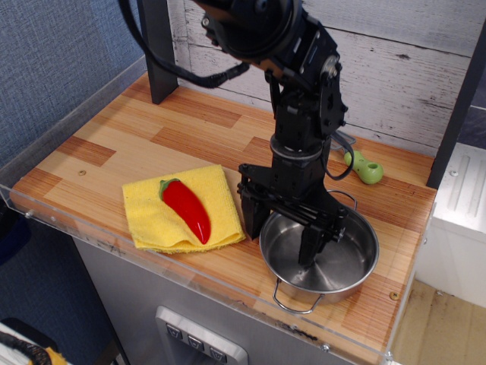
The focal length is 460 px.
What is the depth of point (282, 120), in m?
0.335
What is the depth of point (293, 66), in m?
0.277
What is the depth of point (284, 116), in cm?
33.2
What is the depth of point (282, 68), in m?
0.269
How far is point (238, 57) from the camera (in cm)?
24.4
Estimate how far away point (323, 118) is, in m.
0.319
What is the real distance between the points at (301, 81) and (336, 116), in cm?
6.6
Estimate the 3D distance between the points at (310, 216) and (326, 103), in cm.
10.5
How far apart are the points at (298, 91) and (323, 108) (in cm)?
3.8
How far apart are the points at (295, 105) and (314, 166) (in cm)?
6.0
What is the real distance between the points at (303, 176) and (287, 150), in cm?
2.6
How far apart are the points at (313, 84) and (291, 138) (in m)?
0.053
